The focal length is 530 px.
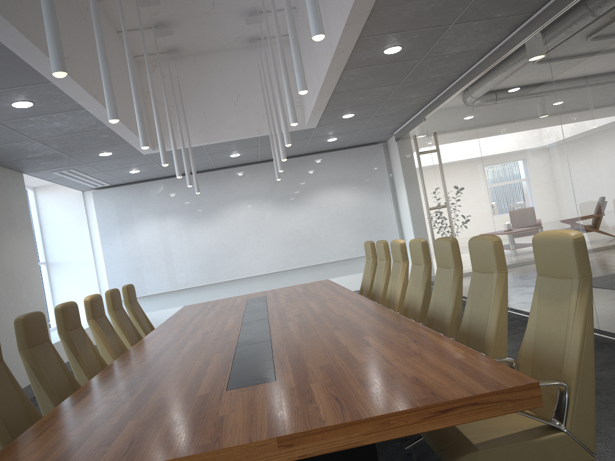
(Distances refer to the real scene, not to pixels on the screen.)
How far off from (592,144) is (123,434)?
481 centimetres

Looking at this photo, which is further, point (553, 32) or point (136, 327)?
point (136, 327)

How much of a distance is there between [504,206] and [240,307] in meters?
3.73

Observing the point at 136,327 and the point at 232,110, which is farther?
the point at 232,110

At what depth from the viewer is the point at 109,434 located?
2.38 metres

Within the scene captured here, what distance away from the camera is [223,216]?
1194 cm

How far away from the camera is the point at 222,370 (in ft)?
10.8

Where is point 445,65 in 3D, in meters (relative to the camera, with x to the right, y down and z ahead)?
(1.79, -2.15, 6.92)

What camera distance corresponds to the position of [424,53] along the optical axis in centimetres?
626

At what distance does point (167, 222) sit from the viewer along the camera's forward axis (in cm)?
1183

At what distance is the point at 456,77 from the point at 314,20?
5.45 meters

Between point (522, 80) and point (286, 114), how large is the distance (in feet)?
13.5

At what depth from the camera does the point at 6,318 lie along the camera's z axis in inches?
295

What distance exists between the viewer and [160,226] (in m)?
11.8

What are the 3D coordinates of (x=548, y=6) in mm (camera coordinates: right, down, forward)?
(2426, -2257, 5359)

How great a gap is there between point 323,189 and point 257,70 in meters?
3.75

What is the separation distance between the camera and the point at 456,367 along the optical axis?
8.09ft

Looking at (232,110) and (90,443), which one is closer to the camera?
(90,443)

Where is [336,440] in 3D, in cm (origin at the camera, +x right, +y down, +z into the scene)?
(11, 79, 200)

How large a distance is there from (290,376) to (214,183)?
950cm

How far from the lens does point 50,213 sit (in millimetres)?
11770

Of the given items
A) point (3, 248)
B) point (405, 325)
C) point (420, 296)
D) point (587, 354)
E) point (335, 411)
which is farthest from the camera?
point (3, 248)

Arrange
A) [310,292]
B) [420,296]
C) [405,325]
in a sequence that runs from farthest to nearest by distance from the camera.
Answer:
[310,292]
[420,296]
[405,325]
